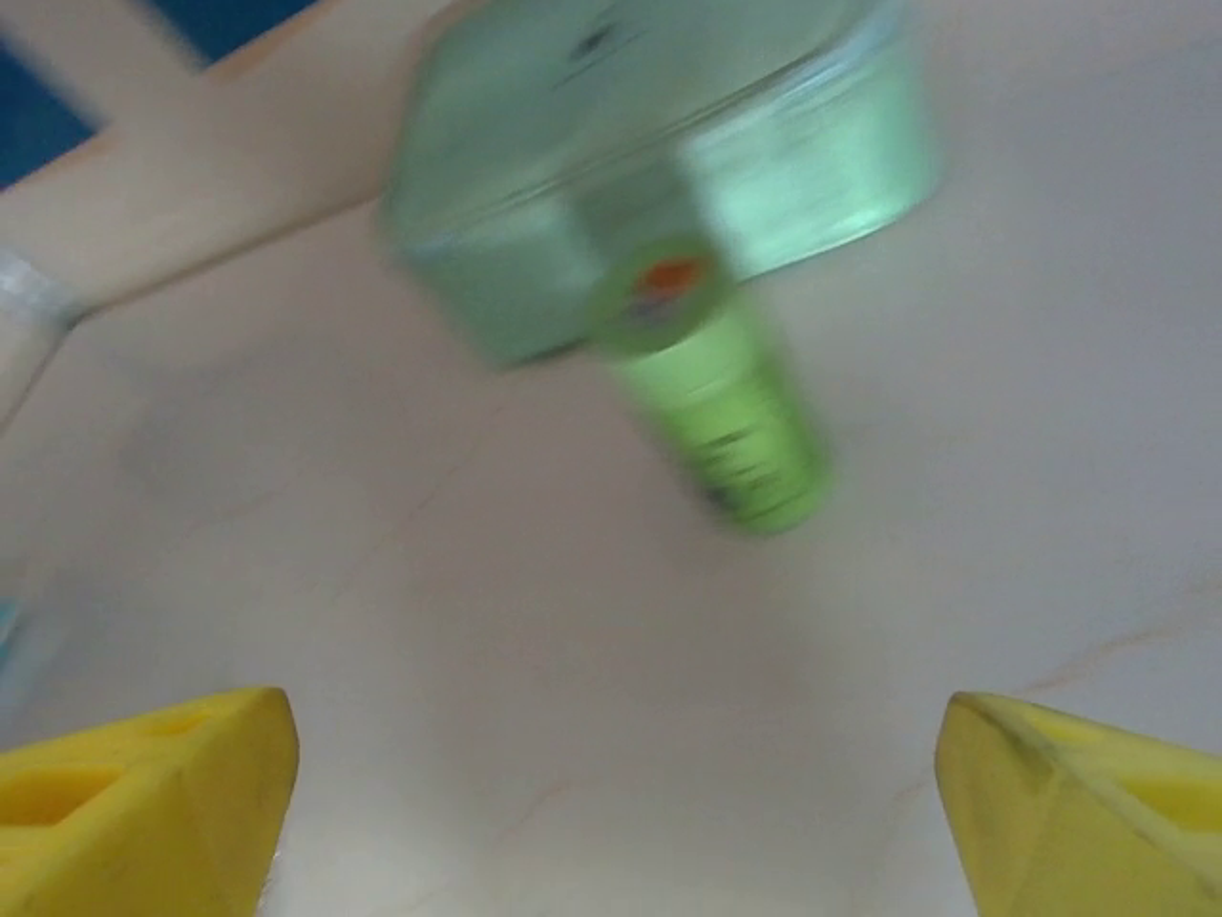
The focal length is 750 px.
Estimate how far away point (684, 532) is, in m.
0.298
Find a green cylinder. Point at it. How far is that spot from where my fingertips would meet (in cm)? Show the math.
Where the fingertips would meet: at (618, 726), depth ≈ 9.4 cm
Green cylinder: at (680, 335), depth ≈ 20.1 cm
Ahead = object depth − fingertip depth = 20.1 − 9.4 = 10.7 cm
Right of the fingertips ≈ 1.8 cm
Down from the fingertips ≈ -6.7 cm
Total distance = √(ahead² + right² + down²) = √(10.7² + 1.8² + (-6.7)²) = 12.8 cm
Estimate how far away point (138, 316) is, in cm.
73.0
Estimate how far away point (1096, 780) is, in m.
0.069
